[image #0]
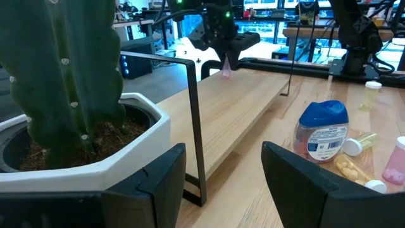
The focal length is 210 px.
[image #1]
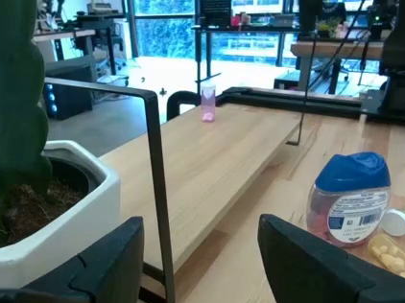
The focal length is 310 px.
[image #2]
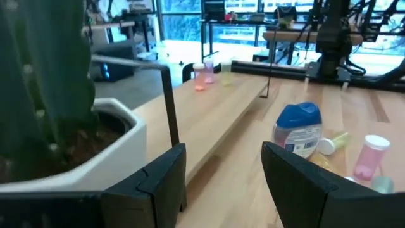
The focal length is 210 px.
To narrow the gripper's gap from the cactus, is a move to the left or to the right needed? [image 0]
left
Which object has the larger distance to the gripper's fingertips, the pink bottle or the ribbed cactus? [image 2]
the pink bottle
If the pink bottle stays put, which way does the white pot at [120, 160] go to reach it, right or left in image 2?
right
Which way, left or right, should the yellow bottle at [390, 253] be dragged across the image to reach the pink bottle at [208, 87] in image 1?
left
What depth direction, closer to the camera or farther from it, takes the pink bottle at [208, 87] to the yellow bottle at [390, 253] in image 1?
closer
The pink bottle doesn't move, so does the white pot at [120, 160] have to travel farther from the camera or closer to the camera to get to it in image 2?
farther
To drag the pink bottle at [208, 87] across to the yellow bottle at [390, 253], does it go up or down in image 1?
down
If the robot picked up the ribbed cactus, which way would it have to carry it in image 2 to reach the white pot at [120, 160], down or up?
down
